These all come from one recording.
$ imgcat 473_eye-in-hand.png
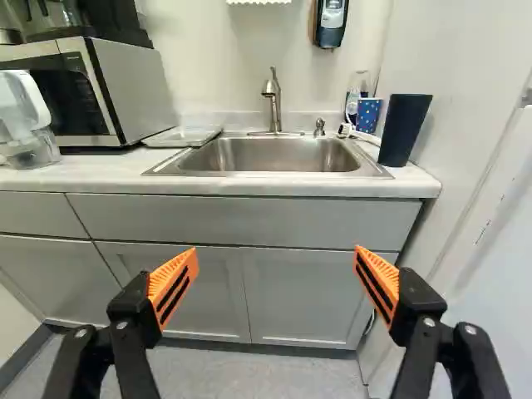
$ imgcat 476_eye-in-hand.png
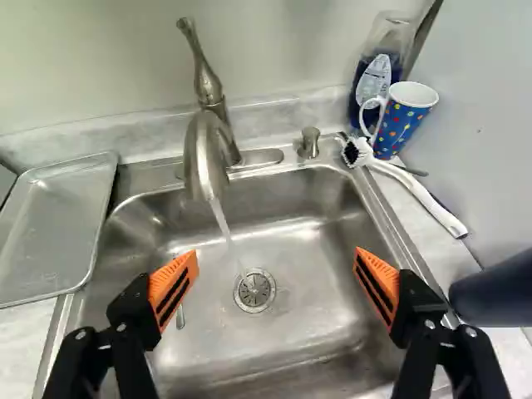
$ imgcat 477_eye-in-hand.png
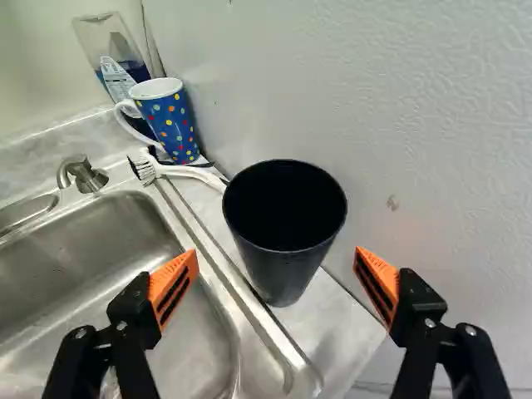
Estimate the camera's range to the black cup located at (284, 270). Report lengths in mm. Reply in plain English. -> Maybe 135 millimetres.
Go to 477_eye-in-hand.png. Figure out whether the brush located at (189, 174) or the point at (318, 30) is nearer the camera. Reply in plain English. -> The point at (318, 30) is closer to the camera.
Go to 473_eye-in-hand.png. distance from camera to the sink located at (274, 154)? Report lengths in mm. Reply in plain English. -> The sink located at (274, 154) sits about 885 millimetres away.
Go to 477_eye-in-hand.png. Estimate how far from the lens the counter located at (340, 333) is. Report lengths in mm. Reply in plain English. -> About 233 millimetres from the camera.
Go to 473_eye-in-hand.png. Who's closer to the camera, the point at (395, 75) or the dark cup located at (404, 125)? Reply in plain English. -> The dark cup located at (404, 125) is closest.
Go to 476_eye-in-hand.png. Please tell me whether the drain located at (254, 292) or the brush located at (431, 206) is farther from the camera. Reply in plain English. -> Looks like the drain.
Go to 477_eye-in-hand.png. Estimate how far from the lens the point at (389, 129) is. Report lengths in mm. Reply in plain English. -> 122 millimetres from the camera.
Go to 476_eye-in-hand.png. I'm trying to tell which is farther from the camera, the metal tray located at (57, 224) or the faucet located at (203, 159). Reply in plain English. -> The metal tray is further.
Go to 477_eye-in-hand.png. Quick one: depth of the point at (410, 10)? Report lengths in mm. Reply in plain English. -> Approximately 87 millimetres.
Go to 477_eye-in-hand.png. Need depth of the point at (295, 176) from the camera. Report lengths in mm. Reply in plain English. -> The point at (295, 176) sits about 175 millimetres away.
